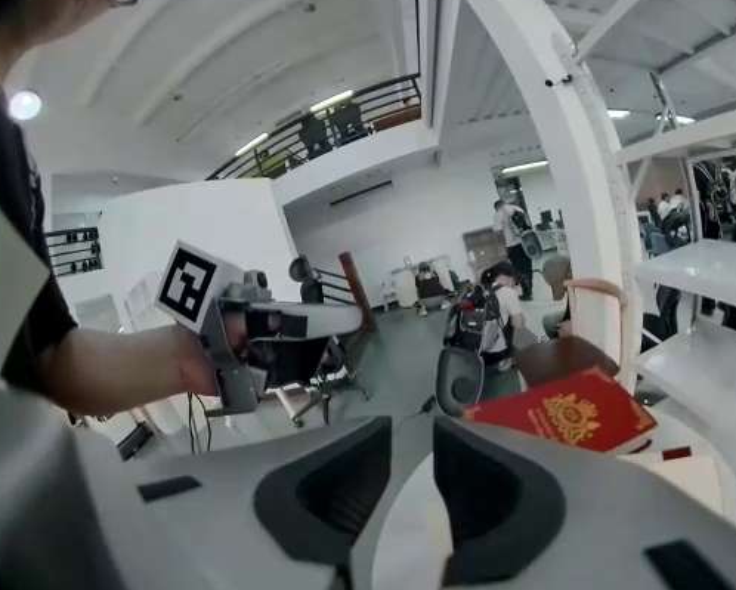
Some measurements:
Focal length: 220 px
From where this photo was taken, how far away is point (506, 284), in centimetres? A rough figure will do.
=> About 132 cm from the camera.
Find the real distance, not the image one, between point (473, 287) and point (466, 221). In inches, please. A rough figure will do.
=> Best guess: 128 in.
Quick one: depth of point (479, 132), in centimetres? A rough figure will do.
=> Around 275 cm.
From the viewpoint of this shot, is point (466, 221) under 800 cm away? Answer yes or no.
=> yes
